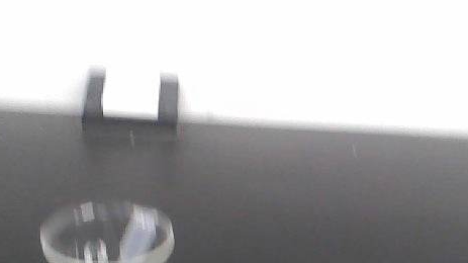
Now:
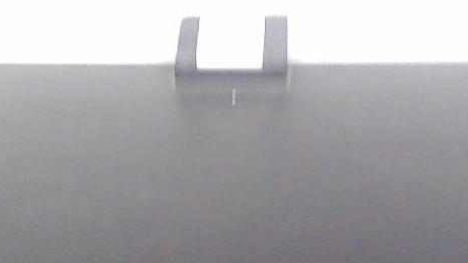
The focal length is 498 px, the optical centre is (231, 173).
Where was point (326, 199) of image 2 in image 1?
[204, 204]
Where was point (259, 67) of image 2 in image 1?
[155, 117]
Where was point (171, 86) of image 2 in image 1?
[79, 130]
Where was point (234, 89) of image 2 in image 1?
[132, 134]
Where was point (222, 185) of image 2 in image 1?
[123, 195]
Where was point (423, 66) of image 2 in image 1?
[282, 127]
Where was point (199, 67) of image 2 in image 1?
[104, 115]
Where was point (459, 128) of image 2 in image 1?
[303, 166]
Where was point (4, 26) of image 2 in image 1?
out of view
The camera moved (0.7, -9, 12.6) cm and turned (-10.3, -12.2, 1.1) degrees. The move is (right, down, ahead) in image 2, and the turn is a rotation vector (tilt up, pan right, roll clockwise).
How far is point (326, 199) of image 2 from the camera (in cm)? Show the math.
In image 1: (204, 204)
Lens distortion: small
Without the rotation = (204, 204) rotated by (10.3, 12.2, -1.1) degrees = (311, 113)
Disparity in y = 113 - 199 = -86 px
Pixels from centre = 113 - 173 = -60 px
Depth = (focal length * move down - pixels from centre * move ahead) / disparity = (498 * (-9) - (-60) * 12.6) / (-86) = (-4482 - (-756)) / (-86) = -3726 / (-86) = 43.3 cm
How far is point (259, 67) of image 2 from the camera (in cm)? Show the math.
In image 1: (155, 117)
Lens distortion: small
Without the rotation = (155, 117) rotated by (10.3, 12.2, -1.1) degrees = (259, 25)
Disparity in y = 25 - 67 = -42 px
Pixels from centre = 25 - 173 = -148 px
Depth = (focal length * move down - pixels from centre * move ahead) / disparity = (498 * (-9) - (-148) * 12.6) / (-42) = (-4482 - (-1864.8)) / (-42) = -2617.2 / (-42) = 62.3 cm
